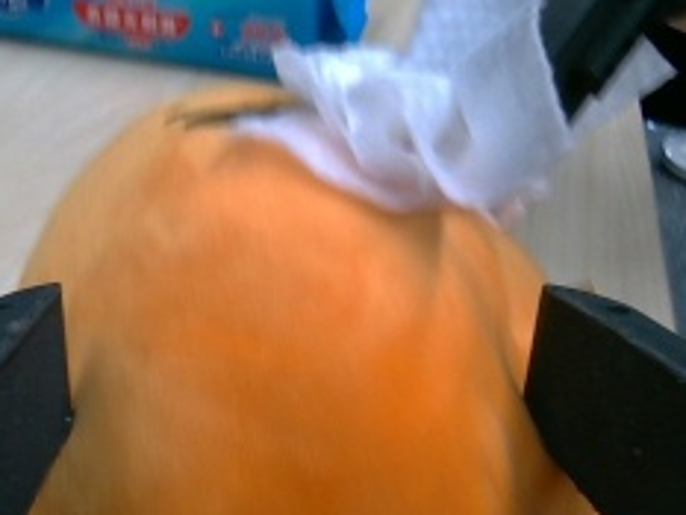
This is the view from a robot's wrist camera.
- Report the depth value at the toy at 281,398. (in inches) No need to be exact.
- It's 3 inches away.
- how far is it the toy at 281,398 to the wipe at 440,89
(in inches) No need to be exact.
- Roughly 3 inches.
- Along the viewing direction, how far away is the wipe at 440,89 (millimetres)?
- The wipe at 440,89 sits about 122 millimetres away.
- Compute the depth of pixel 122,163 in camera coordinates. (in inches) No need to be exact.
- The depth is 4 inches.
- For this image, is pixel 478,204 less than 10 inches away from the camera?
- yes
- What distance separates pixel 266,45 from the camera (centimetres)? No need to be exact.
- Somewhere near 32 centimetres.
